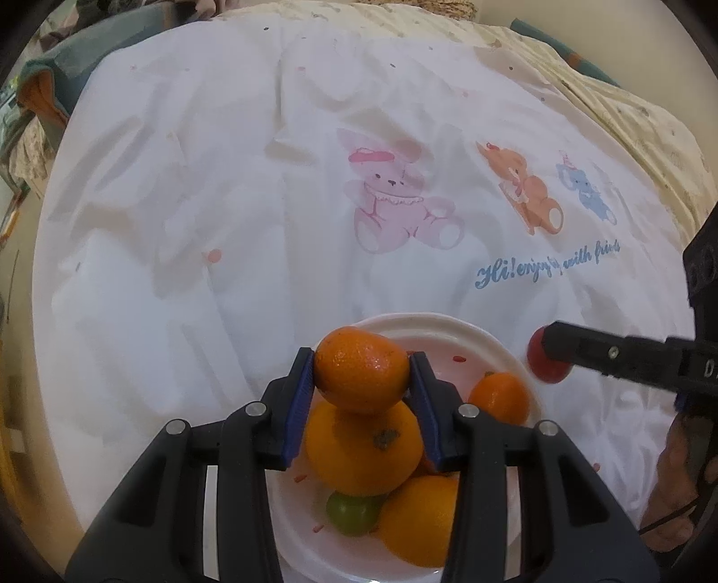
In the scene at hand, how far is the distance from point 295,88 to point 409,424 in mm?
360

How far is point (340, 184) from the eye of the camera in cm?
21.9

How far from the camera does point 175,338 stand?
0.479 feet

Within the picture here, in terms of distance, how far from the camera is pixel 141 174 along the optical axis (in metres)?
0.178

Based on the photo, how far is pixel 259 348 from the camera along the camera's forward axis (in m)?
0.156

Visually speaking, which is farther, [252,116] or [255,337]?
[252,116]

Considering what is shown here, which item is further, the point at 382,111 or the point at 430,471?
the point at 382,111

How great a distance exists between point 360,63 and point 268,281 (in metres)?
0.395

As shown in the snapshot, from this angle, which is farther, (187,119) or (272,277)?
(187,119)

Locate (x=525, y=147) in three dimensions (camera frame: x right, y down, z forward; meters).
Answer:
(0.235, -0.200, 0.306)

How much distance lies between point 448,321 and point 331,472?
0.384 ft

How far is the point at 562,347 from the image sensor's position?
104 mm

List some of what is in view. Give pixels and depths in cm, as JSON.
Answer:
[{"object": "white plate", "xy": [445, 328], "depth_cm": 17.7}, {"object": "green fruit", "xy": [352, 511], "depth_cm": 11.6}, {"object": "orange mandarin", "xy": [361, 367], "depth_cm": 10.0}, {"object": "white bedsheet", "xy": [224, 201], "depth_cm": 19.2}]

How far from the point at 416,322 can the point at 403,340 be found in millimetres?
15

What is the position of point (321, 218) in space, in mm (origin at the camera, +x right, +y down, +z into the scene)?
(-30, -52, 201)

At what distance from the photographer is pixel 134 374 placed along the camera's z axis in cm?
12.5

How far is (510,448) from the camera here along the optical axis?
0.202 feet

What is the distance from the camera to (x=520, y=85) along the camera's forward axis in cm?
44.0
